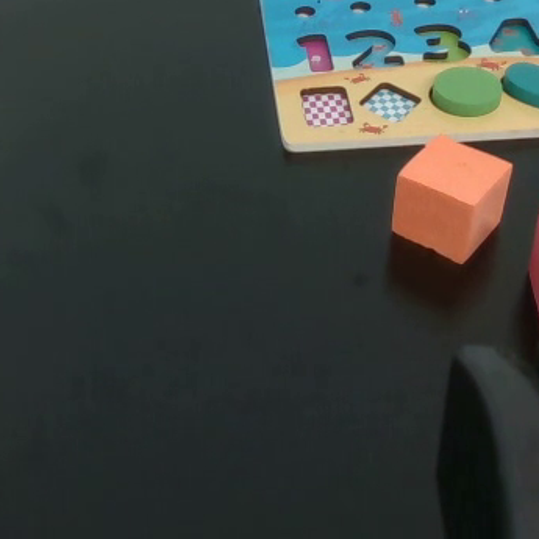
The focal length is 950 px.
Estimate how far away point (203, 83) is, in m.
0.530
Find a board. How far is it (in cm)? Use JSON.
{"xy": [363, 35], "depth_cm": 55.5}
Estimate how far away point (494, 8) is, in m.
0.565
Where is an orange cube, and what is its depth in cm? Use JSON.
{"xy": [450, 199], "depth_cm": 39.5}
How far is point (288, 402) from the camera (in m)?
0.356
